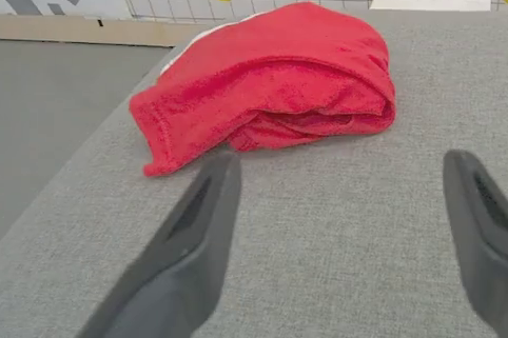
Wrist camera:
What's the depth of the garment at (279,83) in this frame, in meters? Roughly 0.310 m.
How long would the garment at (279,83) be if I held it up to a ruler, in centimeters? I'd guess 17.3 cm.
